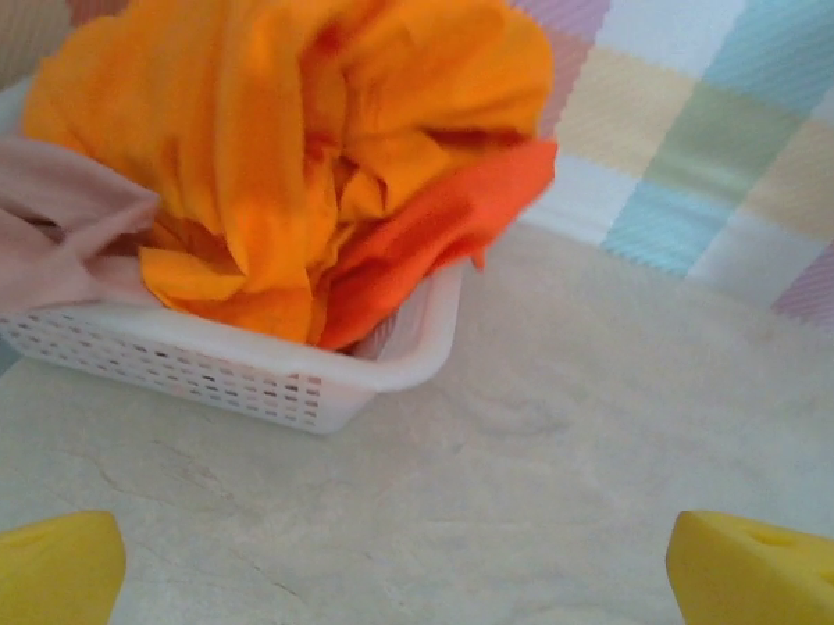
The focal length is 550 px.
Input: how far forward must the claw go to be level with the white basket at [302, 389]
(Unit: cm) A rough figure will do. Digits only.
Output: 15
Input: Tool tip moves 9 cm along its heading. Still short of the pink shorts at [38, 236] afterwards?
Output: yep
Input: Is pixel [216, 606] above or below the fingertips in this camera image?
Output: below
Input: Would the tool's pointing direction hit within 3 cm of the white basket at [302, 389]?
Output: nope
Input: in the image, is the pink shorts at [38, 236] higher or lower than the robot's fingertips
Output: higher
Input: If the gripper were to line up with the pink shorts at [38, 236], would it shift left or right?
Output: left
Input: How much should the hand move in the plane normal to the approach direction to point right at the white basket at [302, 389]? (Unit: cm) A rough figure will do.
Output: left by 4, down by 6
